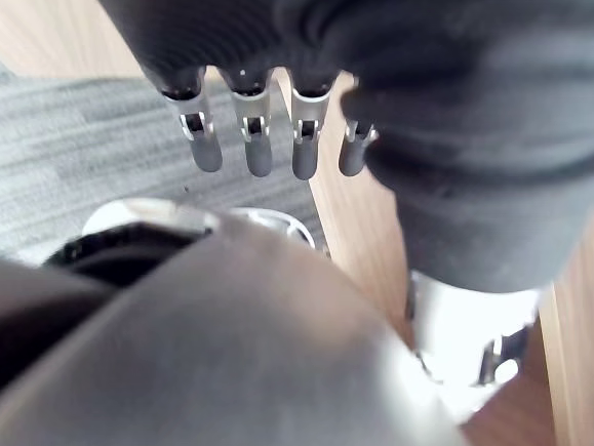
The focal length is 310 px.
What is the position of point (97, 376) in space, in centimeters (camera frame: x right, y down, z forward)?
(-3.2, 2.5, 5.0)

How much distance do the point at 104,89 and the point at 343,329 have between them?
25.52 inches

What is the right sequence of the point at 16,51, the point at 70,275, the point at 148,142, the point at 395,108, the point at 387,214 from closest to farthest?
the point at 395,108, the point at 70,275, the point at 16,51, the point at 148,142, the point at 387,214

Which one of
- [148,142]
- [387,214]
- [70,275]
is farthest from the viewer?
[387,214]

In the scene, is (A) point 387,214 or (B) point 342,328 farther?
(A) point 387,214

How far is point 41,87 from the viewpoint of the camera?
0.523 m

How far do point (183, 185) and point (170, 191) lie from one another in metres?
0.026

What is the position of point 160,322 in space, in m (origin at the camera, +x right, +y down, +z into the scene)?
(-0.027, 0.020, 0.061)

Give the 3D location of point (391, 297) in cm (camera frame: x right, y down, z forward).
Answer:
(21.7, 17.2, 71.0)

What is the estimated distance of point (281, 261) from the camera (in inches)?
3.41

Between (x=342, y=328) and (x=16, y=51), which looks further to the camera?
(x=16, y=51)

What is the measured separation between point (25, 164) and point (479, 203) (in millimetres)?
680

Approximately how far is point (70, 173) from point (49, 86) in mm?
145

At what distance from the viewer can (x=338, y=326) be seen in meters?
0.074

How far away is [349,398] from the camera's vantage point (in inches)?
2.32

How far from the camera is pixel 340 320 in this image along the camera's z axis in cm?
7.5

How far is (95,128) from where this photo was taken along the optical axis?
0.553 metres

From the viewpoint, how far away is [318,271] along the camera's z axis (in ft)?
0.292

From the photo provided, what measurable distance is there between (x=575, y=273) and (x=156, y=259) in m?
0.352

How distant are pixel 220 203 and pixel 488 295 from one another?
61.4cm

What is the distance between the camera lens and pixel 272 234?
0.097m

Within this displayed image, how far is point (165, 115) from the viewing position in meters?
0.592

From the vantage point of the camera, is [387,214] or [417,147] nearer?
[417,147]
